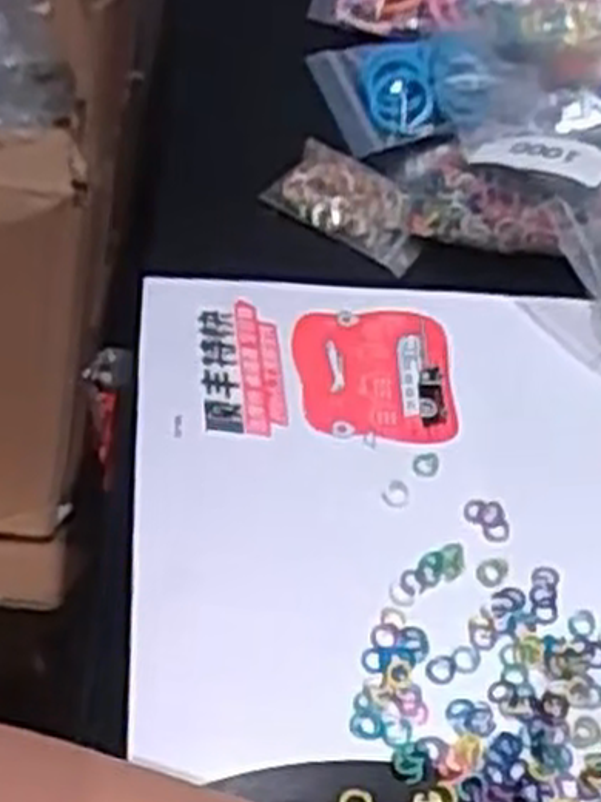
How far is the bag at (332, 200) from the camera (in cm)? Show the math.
Edge pixels: (279, 178), (419, 255)
Physical size ≈ 5.8 cm
Size in pixels = √((419 - 279)² + (255 - 178)²) = 160 px
Focal length ≈ 1220 px
Distance from the camera = focal length · physical size / size in pixels = 1220 · 5.8 / 160 = 44.2 cm
